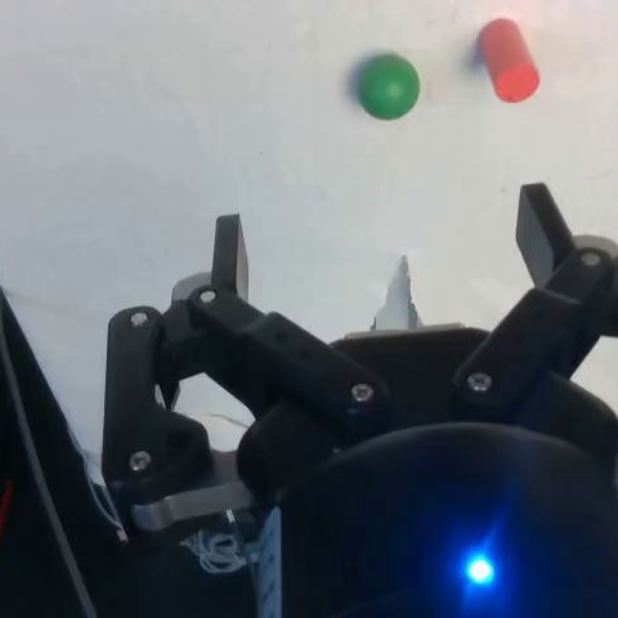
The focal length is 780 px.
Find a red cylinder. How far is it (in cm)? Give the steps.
Location: (507, 58)
Edge pixels: (487, 68), (528, 53)
Apparent size = √((528 - 487)² + (68 - 53)²) = 44 px
True size ≈ 2.7 cm
Depth = focal length × true size / apparent size = 780 × 2.7 / 44 = 47.9 cm
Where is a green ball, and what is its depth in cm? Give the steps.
Location: (390, 84)
Edge pixels: (358, 86), (419, 86)
Apparent size = 419 - 358 = 61 px
True size ≈ 4.1 cm
Depth = focal length × true size / apparent size = 780 × 4.1 / 61 = 52.4 cm
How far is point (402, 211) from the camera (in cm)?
66.0
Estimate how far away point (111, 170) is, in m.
0.631
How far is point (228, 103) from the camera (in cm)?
58.4
